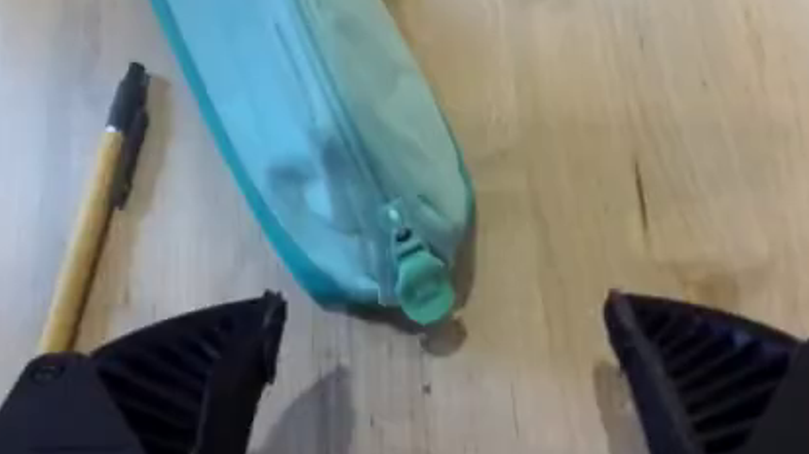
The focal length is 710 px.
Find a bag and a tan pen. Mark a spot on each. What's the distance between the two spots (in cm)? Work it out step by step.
Bag: pixel (326, 121), depth ≈ 22.4 cm
Tan pen: pixel (110, 182), depth ≈ 30.0 cm
Offset across the image ≈ 10.4 cm
Depth offset = 30.0 − 22.4 = 7.6 cm
Total distance = √(offset across the image² + depth offset²) = √(10.4² + 7.6²) = 12.9 cm
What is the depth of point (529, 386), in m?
0.271
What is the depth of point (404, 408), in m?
0.271
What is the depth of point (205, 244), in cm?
29.6
